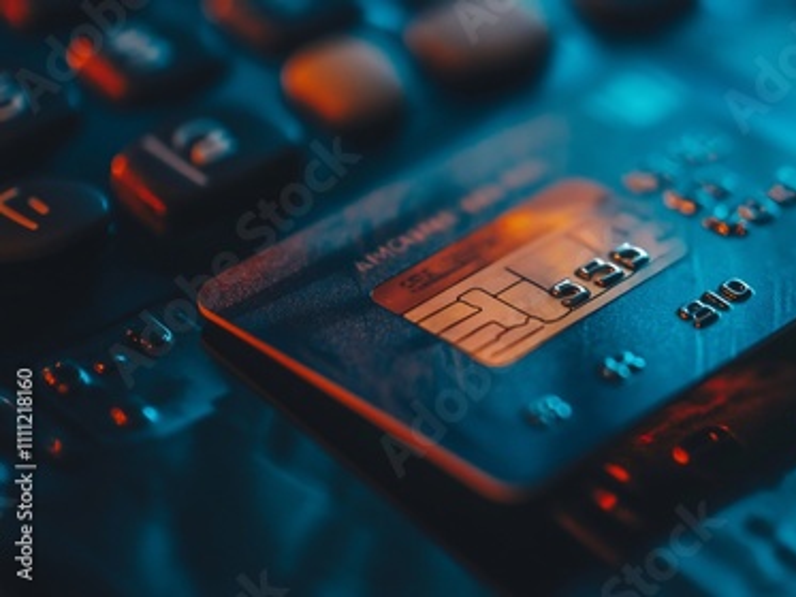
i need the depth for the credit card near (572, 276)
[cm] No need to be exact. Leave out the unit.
21
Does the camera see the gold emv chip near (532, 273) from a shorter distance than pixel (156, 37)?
Yes
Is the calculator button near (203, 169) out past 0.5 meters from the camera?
No
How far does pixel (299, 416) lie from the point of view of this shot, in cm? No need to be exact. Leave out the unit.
20
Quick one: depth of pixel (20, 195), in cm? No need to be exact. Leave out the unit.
22
